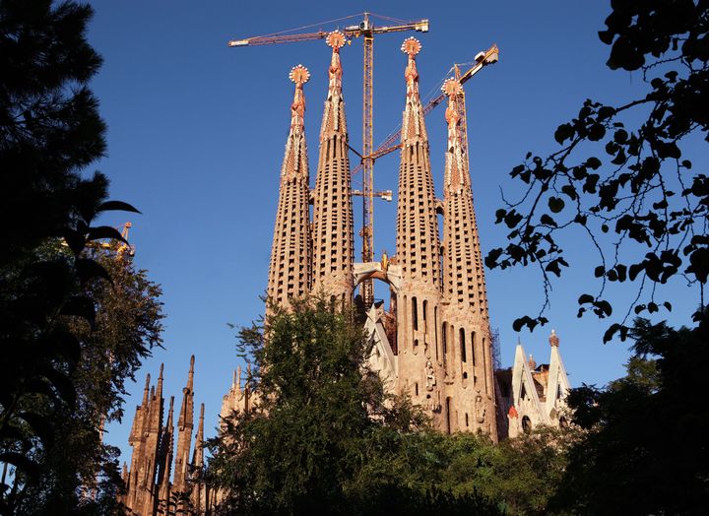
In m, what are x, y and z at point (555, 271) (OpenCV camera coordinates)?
(1.62, 0.11, 7.12)

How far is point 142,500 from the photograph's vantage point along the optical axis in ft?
118

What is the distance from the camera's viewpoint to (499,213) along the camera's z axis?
7.17 meters

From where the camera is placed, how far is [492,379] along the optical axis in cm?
4650

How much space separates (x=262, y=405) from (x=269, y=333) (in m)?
2.23

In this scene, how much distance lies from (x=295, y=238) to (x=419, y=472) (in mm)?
26379

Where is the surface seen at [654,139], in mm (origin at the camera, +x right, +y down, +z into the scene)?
(2246, -889, 6645)

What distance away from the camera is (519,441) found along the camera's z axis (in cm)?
3450

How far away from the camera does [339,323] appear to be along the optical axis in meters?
23.2

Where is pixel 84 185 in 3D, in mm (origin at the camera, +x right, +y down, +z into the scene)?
(-2592, -694, 8508)

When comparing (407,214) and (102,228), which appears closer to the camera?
(102,228)

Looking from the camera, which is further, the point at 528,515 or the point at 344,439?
the point at 528,515

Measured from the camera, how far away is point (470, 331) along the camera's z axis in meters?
46.3

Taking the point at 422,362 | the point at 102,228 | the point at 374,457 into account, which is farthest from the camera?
the point at 422,362

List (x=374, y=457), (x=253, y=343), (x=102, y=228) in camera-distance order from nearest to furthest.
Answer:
1. (x=102, y=228)
2. (x=374, y=457)
3. (x=253, y=343)

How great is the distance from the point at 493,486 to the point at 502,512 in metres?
15.1

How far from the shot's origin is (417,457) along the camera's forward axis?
21.9 metres

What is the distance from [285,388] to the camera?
2184 centimetres

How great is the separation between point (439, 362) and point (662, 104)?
39264mm

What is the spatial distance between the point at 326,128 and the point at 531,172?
143 ft

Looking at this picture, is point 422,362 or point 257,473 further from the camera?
point 422,362

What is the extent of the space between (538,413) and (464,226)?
12108 mm

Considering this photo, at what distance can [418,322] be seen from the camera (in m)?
45.8
